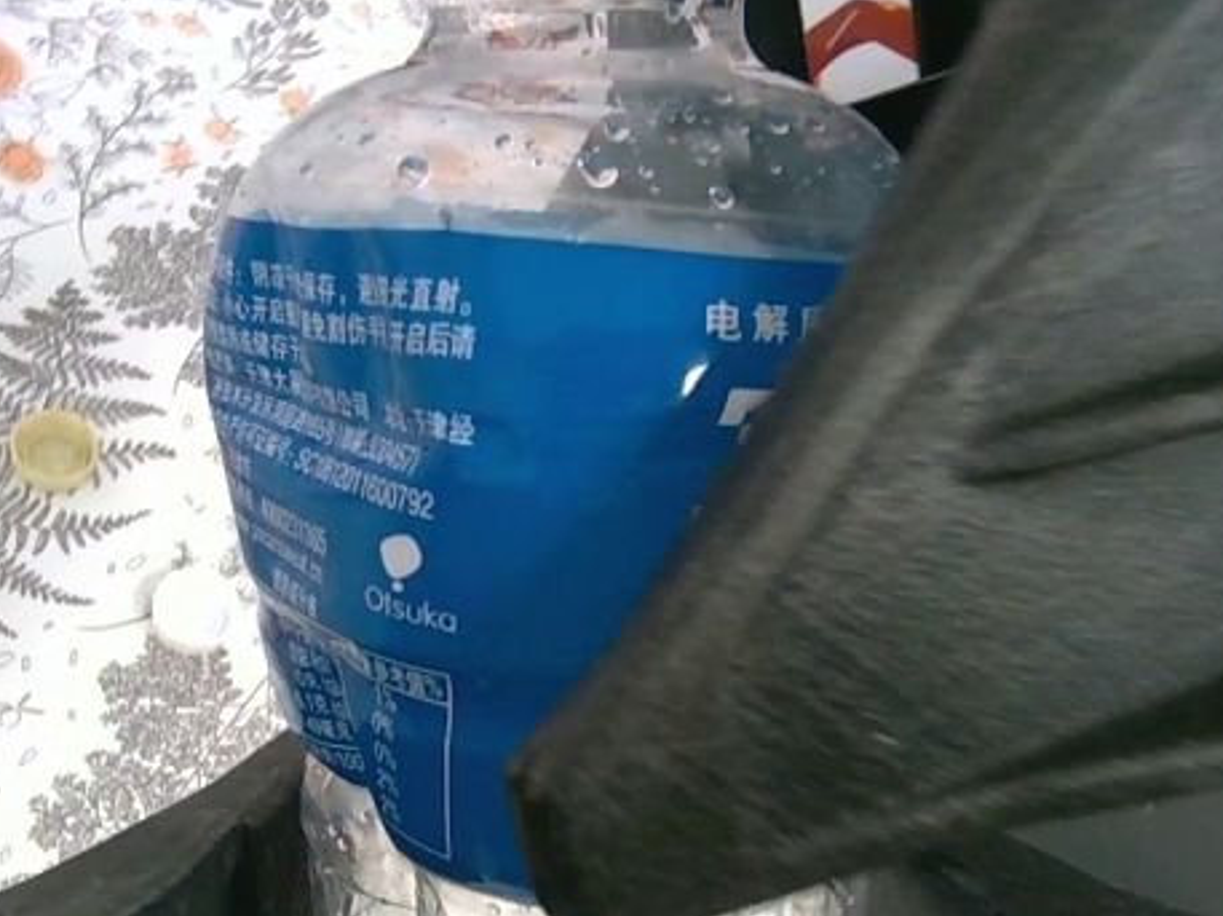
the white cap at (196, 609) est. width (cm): 3.1
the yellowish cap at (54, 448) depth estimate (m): 0.400
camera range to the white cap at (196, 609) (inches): 15.7
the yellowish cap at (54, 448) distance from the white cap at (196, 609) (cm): 8.3
